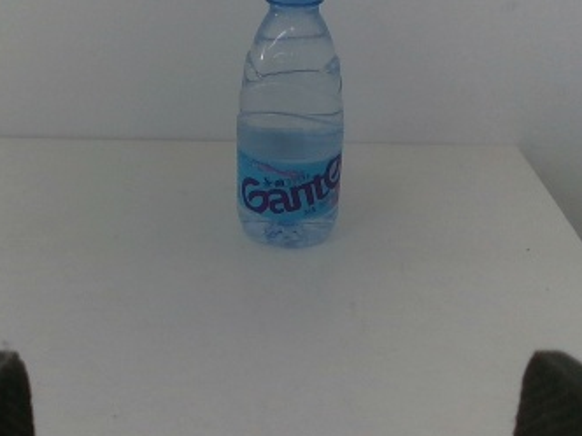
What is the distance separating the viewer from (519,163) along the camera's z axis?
63.9 centimetres

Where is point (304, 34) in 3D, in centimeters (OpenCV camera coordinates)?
(0.7, -10.5, 45.1)

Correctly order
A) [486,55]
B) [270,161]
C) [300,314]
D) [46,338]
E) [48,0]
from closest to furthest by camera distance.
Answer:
1. [46,338]
2. [300,314]
3. [270,161]
4. [48,0]
5. [486,55]

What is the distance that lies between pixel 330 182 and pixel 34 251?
18.8 cm

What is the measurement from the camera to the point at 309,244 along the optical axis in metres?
0.50

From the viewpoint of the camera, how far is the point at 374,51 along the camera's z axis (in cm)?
62.0

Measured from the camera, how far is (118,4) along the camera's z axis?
0.59 meters

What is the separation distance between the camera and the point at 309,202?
48.4 centimetres

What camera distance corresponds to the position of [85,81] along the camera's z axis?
2.018 ft

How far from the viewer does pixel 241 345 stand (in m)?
0.41

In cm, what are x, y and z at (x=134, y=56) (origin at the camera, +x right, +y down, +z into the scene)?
(-12.2, -12.6, 60.8)

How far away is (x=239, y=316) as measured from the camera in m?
0.43

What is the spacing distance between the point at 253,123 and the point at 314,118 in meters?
0.04

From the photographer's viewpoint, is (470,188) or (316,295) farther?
(470,188)

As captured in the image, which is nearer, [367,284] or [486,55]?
[367,284]

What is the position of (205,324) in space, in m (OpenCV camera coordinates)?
(-0.046, 0.058, 0.425)

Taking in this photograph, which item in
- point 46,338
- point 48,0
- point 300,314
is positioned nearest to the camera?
point 46,338

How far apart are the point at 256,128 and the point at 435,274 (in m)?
0.14

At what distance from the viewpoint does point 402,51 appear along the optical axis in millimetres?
621

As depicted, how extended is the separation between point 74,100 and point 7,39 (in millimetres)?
69

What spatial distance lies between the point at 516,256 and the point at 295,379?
19.0cm

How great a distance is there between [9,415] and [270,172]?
371 millimetres

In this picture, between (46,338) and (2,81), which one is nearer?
(46,338)
